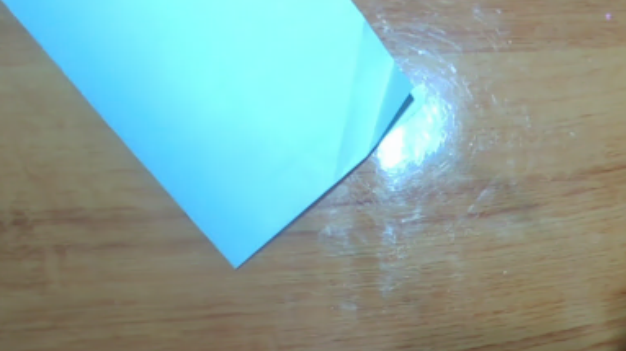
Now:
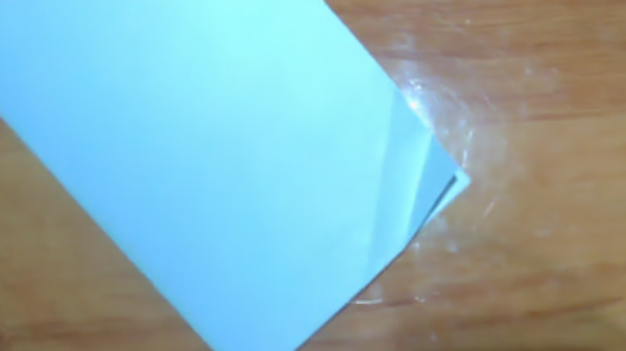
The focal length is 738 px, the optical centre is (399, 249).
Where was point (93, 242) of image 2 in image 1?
[107, 142]
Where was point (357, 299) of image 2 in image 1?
[325, 198]
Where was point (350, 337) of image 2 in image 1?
[320, 229]
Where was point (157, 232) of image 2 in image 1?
[161, 136]
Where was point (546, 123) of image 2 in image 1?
[490, 54]
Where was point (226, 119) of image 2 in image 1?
[221, 42]
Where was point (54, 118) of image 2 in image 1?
[76, 36]
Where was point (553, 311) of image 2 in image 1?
[490, 212]
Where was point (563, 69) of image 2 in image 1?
[505, 9]
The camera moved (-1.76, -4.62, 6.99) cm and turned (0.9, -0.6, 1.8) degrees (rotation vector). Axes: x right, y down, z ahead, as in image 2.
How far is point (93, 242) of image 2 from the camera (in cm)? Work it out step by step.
Match in image 1: (107, 142)
Lens distortion: small
Corrected for the turn = (107, 142) rotated by (-0.9, 0.6, -1.8) degrees = (113, 163)
Shift in y = 163 − 242 = -79 px
Pixels from centre = 163 − 249 = -86 px
Depth = (focal length × move down − pixels from centre × move ahead) ÷ shift = (738 × (-4.62) − (-86) × 6.99) ÷ (-79) = (-3409.56 − (-601.14)) ÷ (-79) = -2808.42 ÷ (-79) = 35.5 cm
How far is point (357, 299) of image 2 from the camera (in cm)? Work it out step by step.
Match in image 1: (325, 198)
Lens distortion: small
Corrected for the turn = (325, 198) rotated by (-0.9, 0.6, -1.8) degrees = (331, 212)
Shift in y = 212 − 299 = -87 px
Pixels from centre = 212 − 249 = -37 px
Depth = (focal length × move down − pixels from centre × move ahead) ÷ shift = (738 × (-4.62) − (-37) × 6.99) ÷ (-87) = (-3409.56 − (-258.63)) ÷ (-87) = -3150.93 ÷ (-87) = 36.2 cm
